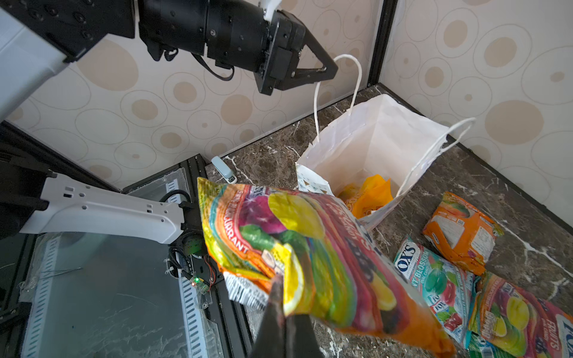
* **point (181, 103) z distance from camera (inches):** 22.3
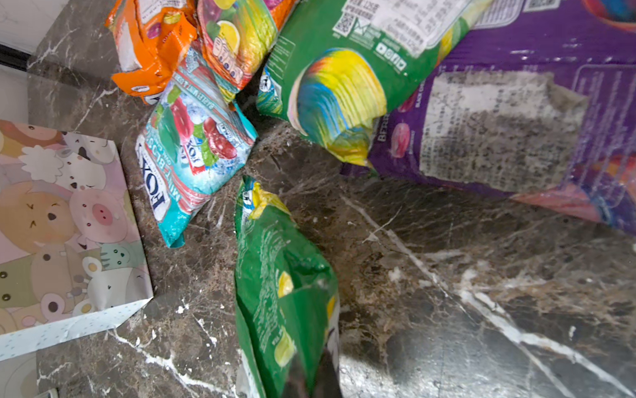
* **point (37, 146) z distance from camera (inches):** 11.5
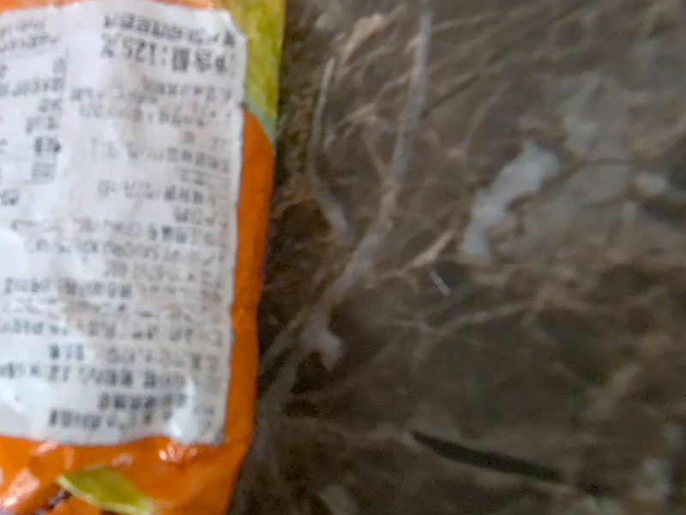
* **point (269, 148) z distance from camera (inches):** 3.3
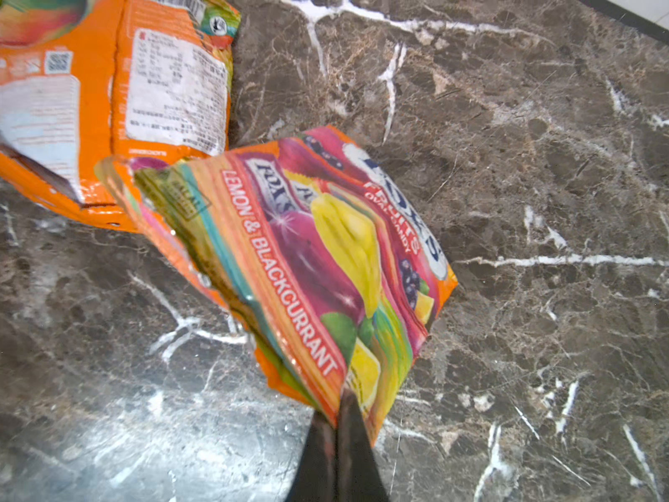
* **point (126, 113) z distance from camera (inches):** 5.5
